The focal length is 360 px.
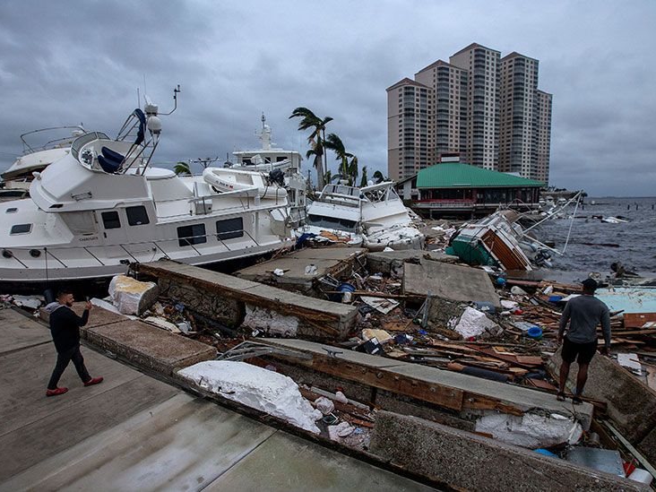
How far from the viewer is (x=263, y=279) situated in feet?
30.8

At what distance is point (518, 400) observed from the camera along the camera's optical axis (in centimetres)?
393

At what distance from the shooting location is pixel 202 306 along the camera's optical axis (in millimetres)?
7904

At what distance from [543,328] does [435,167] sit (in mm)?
50874

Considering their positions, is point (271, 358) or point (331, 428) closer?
point (331, 428)

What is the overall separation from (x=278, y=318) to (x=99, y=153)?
785 centimetres

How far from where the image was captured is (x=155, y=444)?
10.1ft

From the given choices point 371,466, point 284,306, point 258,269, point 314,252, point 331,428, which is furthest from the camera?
point 314,252

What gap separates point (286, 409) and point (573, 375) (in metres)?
4.12

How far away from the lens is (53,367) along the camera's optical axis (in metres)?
4.66

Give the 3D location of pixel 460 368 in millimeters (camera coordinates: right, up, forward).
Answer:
(2127, -1970, 5715)

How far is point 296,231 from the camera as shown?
17594mm

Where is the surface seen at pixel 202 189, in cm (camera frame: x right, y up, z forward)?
(-469, 211, 1350)

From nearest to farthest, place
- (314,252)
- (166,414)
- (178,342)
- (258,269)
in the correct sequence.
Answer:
(166,414), (178,342), (258,269), (314,252)

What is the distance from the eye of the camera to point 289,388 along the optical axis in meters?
4.20

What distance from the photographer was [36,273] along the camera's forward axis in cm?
934

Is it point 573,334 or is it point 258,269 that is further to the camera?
point 258,269

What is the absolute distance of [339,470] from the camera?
270 cm

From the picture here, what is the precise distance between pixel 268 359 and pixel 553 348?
545 centimetres

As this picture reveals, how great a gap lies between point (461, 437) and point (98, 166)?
1086cm

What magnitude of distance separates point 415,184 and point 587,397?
173 ft

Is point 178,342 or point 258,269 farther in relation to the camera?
point 258,269

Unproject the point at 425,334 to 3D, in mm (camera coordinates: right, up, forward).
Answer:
(2028, -1843, 7413)
